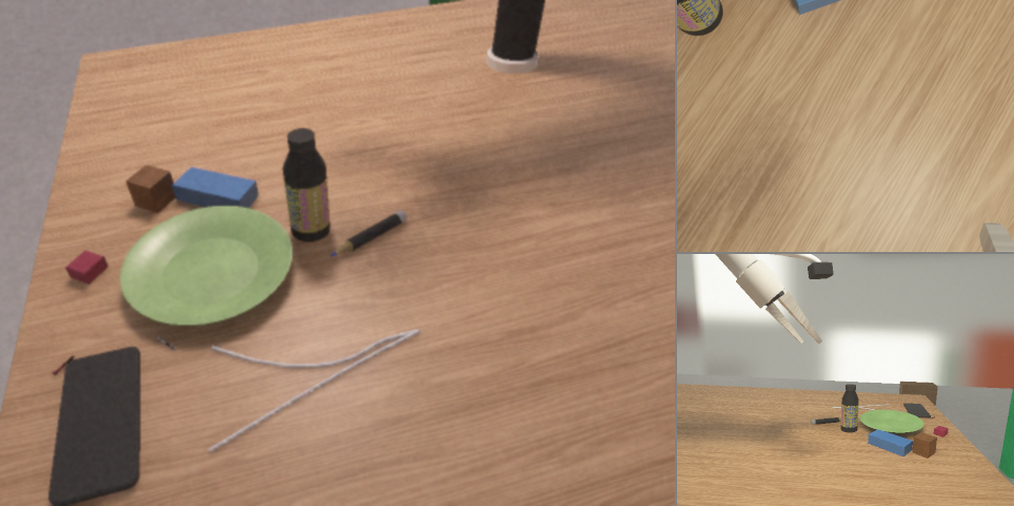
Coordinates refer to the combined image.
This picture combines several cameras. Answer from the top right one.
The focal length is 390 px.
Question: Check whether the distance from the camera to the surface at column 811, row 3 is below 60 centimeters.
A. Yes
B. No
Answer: A.

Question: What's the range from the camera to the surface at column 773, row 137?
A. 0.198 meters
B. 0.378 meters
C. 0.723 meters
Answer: B.

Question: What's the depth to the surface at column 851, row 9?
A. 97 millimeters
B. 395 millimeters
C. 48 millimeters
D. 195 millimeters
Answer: B.

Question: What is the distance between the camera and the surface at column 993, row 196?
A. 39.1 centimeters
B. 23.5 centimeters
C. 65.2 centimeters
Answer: A.

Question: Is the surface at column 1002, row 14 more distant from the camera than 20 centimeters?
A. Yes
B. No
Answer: A.

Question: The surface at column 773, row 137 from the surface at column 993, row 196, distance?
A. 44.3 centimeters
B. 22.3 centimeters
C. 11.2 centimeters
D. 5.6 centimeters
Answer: B.

